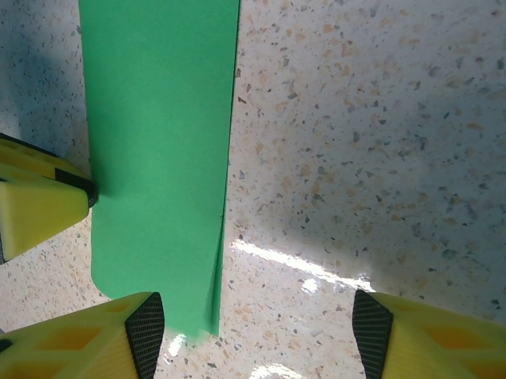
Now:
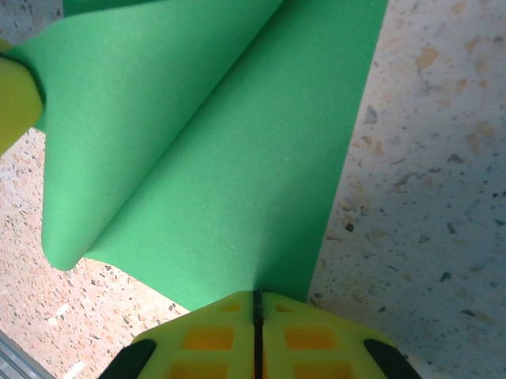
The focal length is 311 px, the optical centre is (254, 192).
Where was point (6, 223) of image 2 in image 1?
[40, 255]
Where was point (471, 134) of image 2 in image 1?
[283, 183]
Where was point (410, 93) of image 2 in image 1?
[256, 163]
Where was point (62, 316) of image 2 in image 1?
hidden
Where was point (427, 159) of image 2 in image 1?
[268, 196]
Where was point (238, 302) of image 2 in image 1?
on the gripper
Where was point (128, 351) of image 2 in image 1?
on the gripper
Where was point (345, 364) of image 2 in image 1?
on the gripper
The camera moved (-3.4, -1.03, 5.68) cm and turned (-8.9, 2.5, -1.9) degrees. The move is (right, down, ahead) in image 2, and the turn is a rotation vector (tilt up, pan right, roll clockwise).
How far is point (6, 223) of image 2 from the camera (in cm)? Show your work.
In image 1: (40, 255)
Lens distortion: small
With the camera's turn undone = (40, 255) rotated by (8.9, -2.5, 1.9) degrees = (22, 200)
Disparity in y = 200 - 223 = -23 px
Pixels from centre = 200 - 192 = 8 px
Depth = (focal length * move down - pixels from centre * move ahead) / disparity = (311 * (-1.03) - 8 * 5.68) / (-23) = (-320.33 - 45.44) / (-23) = -365.77 / (-23) = 15.9 cm
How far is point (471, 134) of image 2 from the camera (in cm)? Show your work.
In image 1: (283, 183)
Lens distortion: small
With the camera's turn undone = (283, 183) rotated by (8.9, -2.5, 1.9) degrees = (271, 135)
Disparity in x = 271 - 471 = -200 px
Pixels from centre = 271 - 254 = 17 px
Depth = (focal length * move right - pixels from centre * move ahead) / disparity = (311 * (-3.4) - 17 * 5.68) / (-200) = (-1057.4 - 96.56) / (-200) = -1153.96 / (-200) = 5.8 cm
